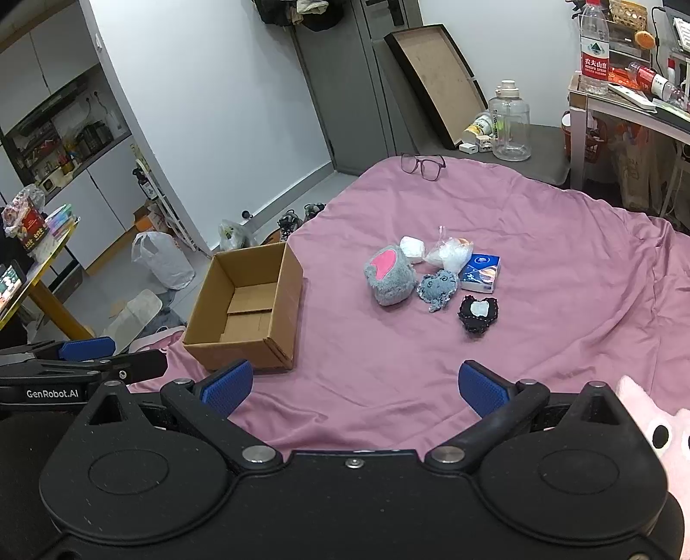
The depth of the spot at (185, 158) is 126.1 centimeters.
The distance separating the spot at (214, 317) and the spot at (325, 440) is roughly 30.8 centimeters.
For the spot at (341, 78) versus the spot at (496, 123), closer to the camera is the spot at (496, 123).
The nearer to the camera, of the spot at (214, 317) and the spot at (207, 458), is the spot at (207, 458).
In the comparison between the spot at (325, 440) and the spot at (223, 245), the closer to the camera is the spot at (325, 440).
